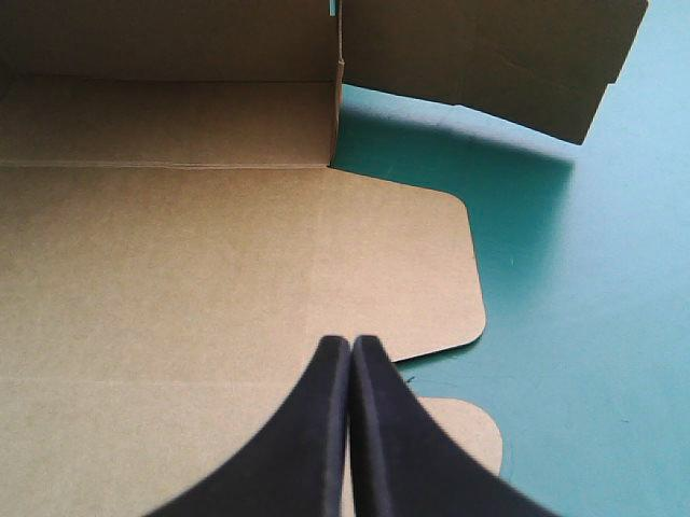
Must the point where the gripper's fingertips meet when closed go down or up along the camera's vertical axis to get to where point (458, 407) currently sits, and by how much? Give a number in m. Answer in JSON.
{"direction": "down", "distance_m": 0.053}

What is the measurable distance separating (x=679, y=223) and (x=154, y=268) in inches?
12.98

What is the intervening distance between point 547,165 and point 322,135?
16.6 centimetres

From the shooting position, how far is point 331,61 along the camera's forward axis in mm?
419

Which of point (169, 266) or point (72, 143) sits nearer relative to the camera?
point (169, 266)

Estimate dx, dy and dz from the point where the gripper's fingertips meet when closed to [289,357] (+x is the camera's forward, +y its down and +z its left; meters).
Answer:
(0.156, 0.033, 0.029)

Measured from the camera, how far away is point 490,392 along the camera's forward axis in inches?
10.46

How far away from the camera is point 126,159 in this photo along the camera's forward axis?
1.278 ft

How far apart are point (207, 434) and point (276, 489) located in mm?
205

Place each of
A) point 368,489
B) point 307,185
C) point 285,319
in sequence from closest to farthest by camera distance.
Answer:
point 368,489, point 285,319, point 307,185

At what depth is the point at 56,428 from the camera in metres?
0.255

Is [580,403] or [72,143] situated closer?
[580,403]

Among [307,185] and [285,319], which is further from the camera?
[307,185]

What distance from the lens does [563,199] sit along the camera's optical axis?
36.1 cm

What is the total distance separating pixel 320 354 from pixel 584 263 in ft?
0.865

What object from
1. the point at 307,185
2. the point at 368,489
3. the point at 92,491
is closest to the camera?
the point at 368,489

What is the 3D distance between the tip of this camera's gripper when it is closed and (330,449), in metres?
0.047

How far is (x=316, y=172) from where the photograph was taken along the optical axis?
0.379 m

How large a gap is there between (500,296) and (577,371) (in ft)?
0.181

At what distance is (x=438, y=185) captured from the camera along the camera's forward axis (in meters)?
0.375

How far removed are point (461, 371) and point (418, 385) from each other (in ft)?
0.079

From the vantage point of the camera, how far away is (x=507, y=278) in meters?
0.315

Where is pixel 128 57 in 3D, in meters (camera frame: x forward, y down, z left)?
(0.426, -0.139, 0.170)

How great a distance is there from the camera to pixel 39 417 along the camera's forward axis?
259mm

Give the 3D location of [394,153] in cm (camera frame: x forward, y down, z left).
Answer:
(40.3, -6.0, -3.8)

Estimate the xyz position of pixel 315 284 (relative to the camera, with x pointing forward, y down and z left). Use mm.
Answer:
(310, 30, 16)

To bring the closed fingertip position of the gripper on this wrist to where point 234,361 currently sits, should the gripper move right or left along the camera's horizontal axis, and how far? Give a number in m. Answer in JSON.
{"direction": "left", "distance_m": 0.058}
